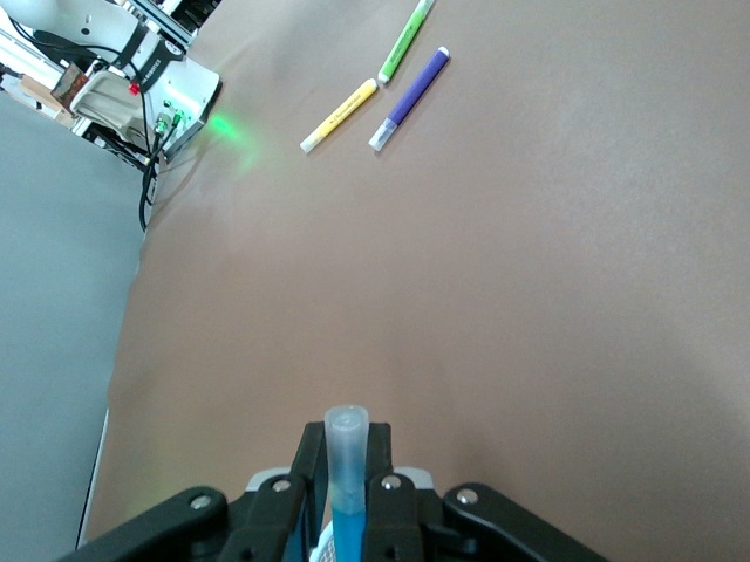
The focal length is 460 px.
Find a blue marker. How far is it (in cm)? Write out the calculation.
Position in the image: (434, 67)
Opposite edges: (373, 148), (446, 49)
Size in the image = √((446 - 373)² + (148 - 49)²) = 123 px
Physical size ≈ 13.4 cm
Depth = focal length · physical size / size in the image = 460 · 13.4 / 123 = 50.1 cm
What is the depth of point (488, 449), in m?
0.298
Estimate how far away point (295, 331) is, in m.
0.486
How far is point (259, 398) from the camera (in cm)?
48.0
